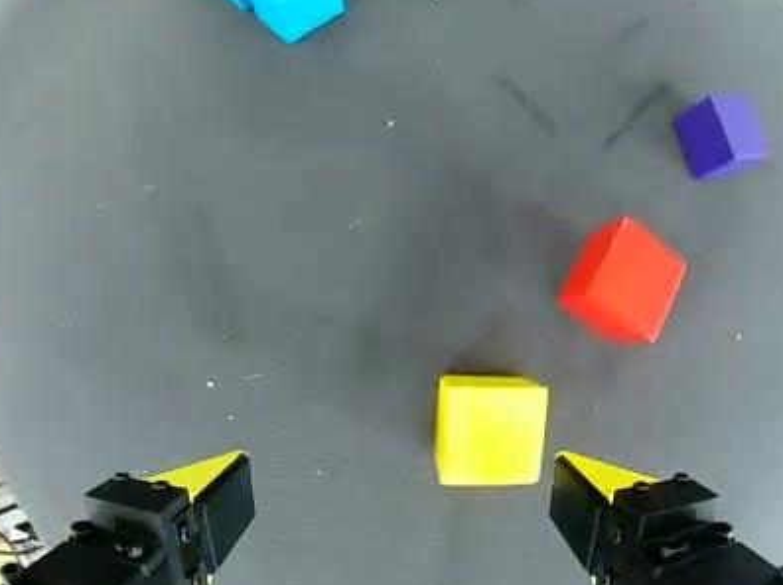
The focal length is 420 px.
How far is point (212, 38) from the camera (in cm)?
14.9
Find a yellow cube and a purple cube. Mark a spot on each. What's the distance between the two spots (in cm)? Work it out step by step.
Yellow cube: pixel (490, 416), depth ≈ 11.5 cm
Purple cube: pixel (716, 130), depth ≈ 12.7 cm
Offset in the image plane ≈ 14.7 cm
Depth offset = 12.7 - 11.5 = 1.2 cm
Total distance = sqrt(offset in the image plane^2 + depth offset^2) = sqrt(14.7^2 + 1.2^2) = 14.7 cm
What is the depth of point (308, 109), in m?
0.148
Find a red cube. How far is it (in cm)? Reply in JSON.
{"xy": [622, 286], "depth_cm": 11.8}
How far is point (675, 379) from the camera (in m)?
0.150
